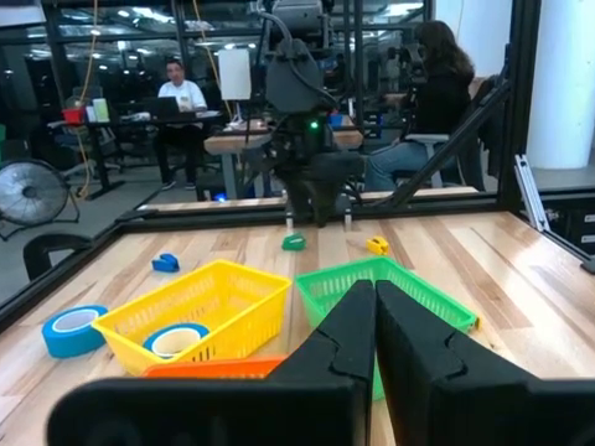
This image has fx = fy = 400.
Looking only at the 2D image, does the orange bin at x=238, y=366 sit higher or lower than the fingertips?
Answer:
The orange bin at x=238, y=366 is lower in the 2D image.
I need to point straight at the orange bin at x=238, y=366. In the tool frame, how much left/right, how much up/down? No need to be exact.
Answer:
The sideways and vertical offset from the gripper's axis to the orange bin at x=238, y=366 is 84 mm to the left and 140 mm down.
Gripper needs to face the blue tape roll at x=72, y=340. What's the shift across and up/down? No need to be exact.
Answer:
274 mm to the left and 184 mm down in the gripper's own frame.
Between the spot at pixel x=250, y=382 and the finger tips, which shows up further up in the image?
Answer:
The finger tips are further up in the image.
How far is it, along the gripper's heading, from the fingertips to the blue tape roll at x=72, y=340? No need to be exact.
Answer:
234 mm more.
